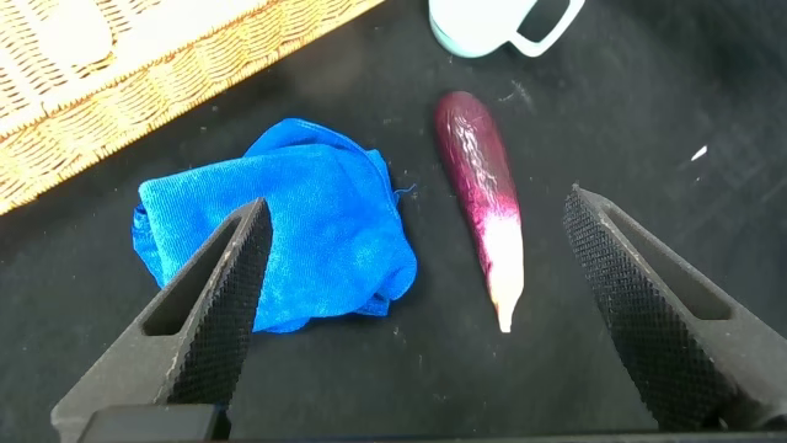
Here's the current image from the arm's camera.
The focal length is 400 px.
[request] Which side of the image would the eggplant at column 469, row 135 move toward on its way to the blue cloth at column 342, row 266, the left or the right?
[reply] left
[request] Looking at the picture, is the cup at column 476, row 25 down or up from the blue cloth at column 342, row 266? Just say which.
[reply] up
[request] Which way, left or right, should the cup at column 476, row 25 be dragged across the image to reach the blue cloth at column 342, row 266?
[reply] left
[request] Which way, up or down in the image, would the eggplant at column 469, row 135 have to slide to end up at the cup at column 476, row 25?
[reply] up
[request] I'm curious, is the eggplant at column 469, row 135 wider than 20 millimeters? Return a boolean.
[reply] true
